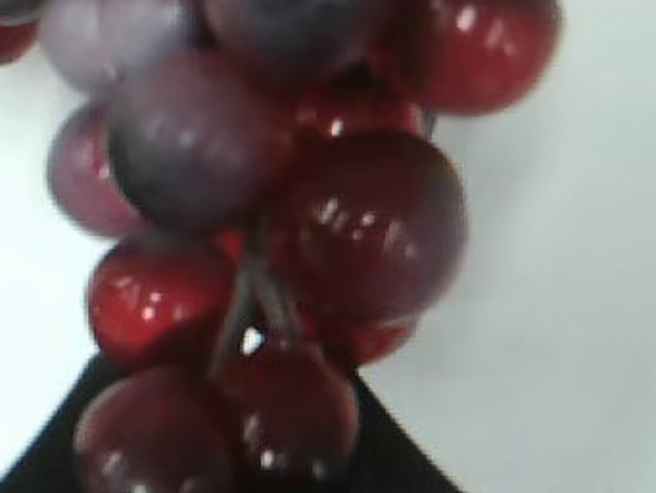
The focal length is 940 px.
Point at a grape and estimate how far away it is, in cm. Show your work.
Position in the image: (200, 137)
Edges: (140, 210), (243, 71)
Apparent span = √((243 - 140)² + (210 - 71)²) = 173 px
Physical span ≈ 1.8 cm
Distance from the camera = focal length · physical span / apparent span = 940 · 1.8 / 173 = 9.8 cm
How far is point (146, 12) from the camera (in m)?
0.107
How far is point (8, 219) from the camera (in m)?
0.231
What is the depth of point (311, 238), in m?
0.099
